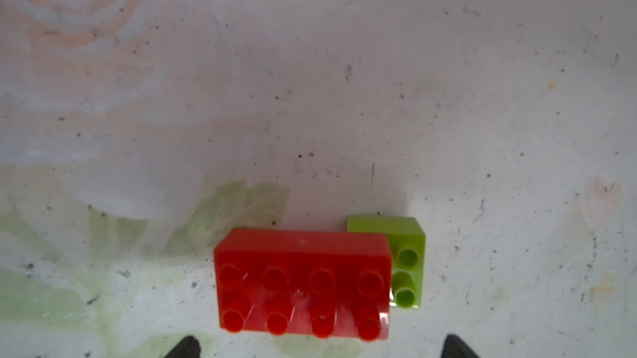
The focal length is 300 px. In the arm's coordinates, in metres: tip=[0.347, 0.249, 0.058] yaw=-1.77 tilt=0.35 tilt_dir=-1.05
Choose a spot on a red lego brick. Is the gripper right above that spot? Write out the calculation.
Red lego brick: pixel (297, 282)
Spot straight below the gripper: (311, 317)
Offset right in the image: about -0.004 m
Offset up in the image: about 0.011 m
Image right, in the arm's axes = (cos(yaw), sin(yaw)) = (cos(-1.77), sin(-1.77)) = (-0.198, -0.980)
Image up, in the arm's axes = (-sin(yaw), cos(yaw)) = (0.980, -0.198)
Move = offset right * image right + offset up * image up = -0.004 * (-0.198, -0.980) + 0.011 * (0.980, -0.198) = (0.012, 0.002) m
New position = tip + move = (0.347, 0.249) + (0.012, 0.002) = (0.359, 0.251) m
Length of the move = sqrt(0.012^2 + 0.002^2) = 0.012 m
Lined up (within 0.02 m)? 0.012 < 0.02, so yes
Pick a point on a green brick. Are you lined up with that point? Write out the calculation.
Green brick: pixel (406, 236)
Spot straight below the gripper: (311, 317)
Offset right in the image: about 0.041 m
Offset up in the image: about 0.023 m
Image right, in the arm's axes = (cos(yaw), sin(yaw)) = (cos(-1.77), sin(-1.77)) = (-0.198, -0.980)
Image up, in the arm's axes = (-sin(yaw), cos(yaw)) = (0.980, -0.198)
Move = offset right * image right + offset up * image up = 0.041 * (-0.198, -0.980) + 0.023 * (0.980, -0.198) = (0.014, -0.045) m
New position = tip + move = (0.347, 0.249) + (0.014, -0.045) = (0.361, 0.204) m
Length of the move = sqrt(0.014^2 + (-0.045)^2) = 0.047 m
Lined up (within 0.02 m)? 0.047 >= 0.02, so no
